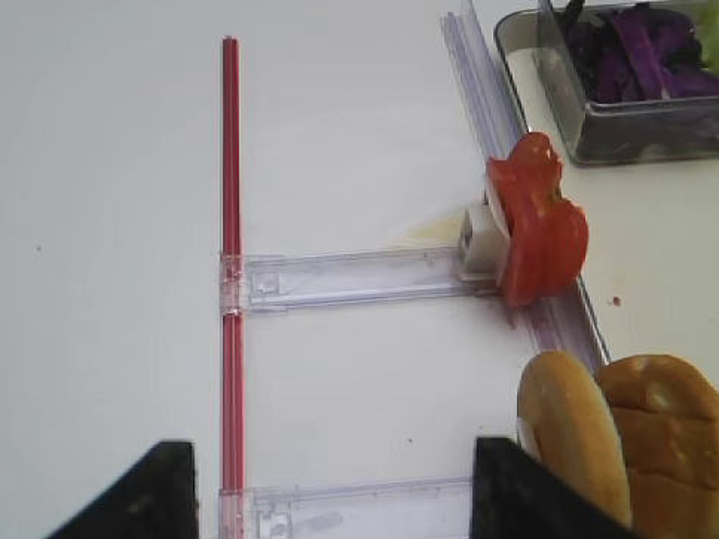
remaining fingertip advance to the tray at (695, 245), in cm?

30

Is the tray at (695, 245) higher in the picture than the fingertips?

yes

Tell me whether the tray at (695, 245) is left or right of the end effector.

right

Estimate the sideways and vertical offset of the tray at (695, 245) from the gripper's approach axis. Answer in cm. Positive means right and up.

21, -4

